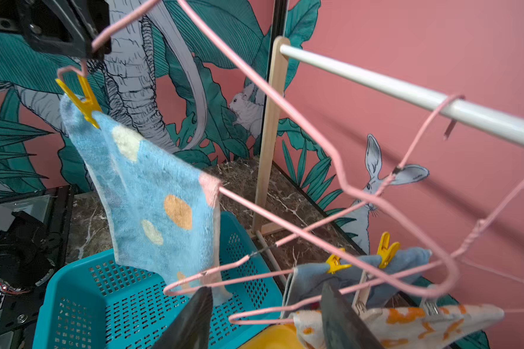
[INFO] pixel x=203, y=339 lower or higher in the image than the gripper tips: lower
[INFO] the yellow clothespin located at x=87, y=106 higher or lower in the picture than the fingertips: higher
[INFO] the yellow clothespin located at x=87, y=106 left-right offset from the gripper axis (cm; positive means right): -19.9
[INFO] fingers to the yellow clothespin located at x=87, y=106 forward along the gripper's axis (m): 0.170
